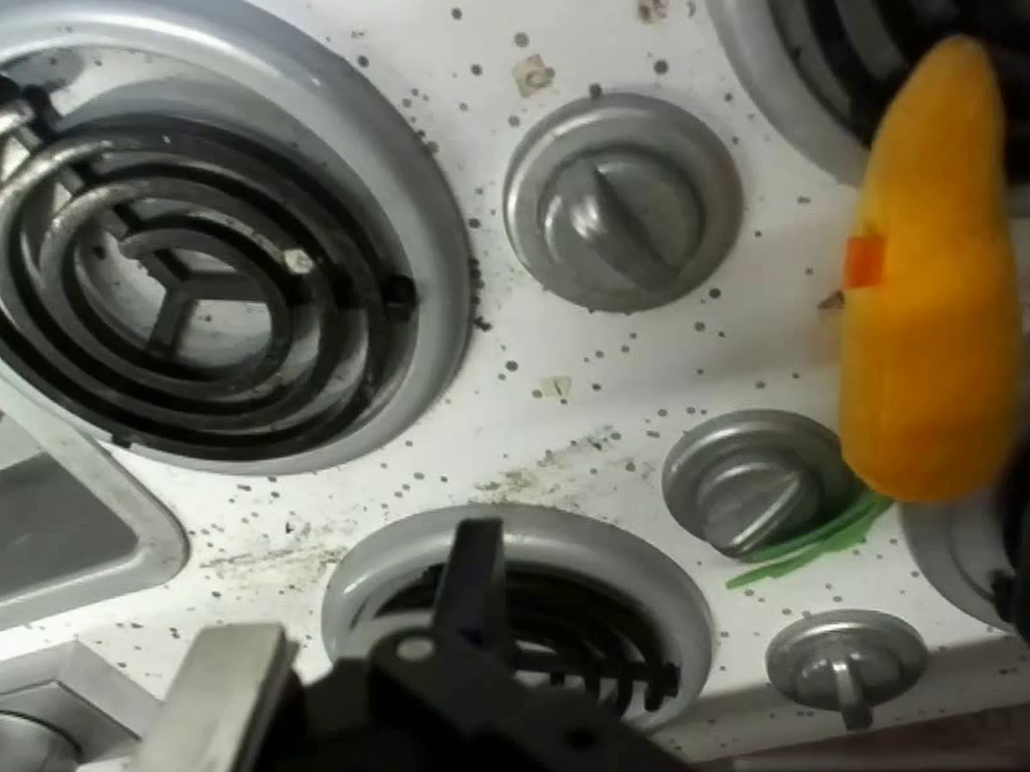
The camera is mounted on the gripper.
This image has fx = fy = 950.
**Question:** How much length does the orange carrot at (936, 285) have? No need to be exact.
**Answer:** 0.10 m

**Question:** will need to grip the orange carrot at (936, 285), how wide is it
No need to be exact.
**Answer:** 0.03 m

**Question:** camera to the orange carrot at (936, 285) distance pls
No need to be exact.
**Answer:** 0.18 m

